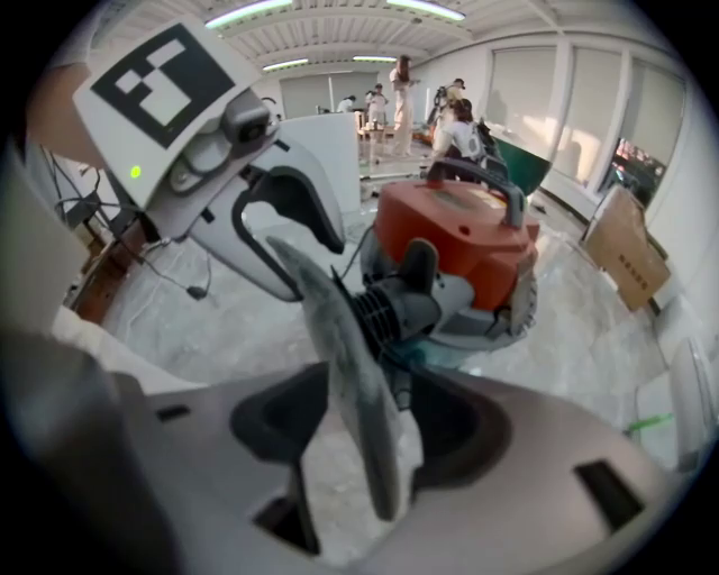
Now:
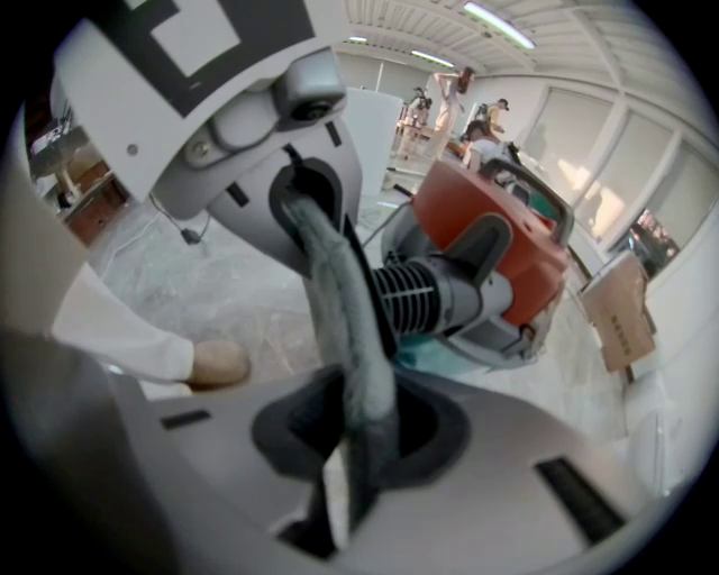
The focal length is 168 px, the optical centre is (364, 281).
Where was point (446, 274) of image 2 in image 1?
[398, 292]
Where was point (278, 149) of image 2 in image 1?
moved
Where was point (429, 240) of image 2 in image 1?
[390, 260]
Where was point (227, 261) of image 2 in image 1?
[237, 307]
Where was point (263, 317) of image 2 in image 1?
[281, 350]
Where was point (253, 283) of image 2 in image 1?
[265, 322]
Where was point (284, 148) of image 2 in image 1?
moved
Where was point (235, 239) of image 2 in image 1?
[239, 286]
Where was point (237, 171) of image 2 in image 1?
moved
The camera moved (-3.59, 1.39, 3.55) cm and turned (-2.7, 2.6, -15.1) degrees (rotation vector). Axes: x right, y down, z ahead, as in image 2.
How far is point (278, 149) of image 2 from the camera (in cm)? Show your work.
Same point in image 1: it moved, so can't triangulate
Depth ≈ 8.8 cm
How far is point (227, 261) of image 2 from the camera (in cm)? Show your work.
Same point in image 1: (237, 307)
Lens distortion: too large to triangulate
Depth ≈ 54.2 cm
